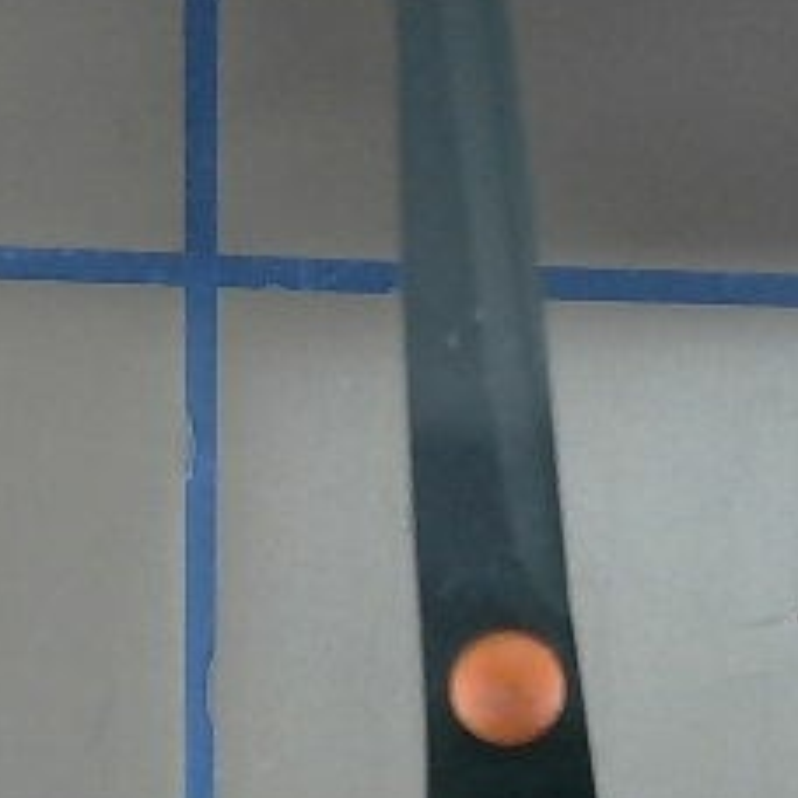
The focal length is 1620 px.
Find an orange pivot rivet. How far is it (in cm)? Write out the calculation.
Position in the image: (509, 677)
Opposite edges: (449, 689), (565, 689)
Size in the image = 565 - 449 = 116 px
Physical size ≈ 1.1 cm
Distance = focal length × physical size / size in the image = 1620 × 1.1 / 116 = 15.4 cm
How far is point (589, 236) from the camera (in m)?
0.487
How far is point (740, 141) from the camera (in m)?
0.480
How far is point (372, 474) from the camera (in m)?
0.501
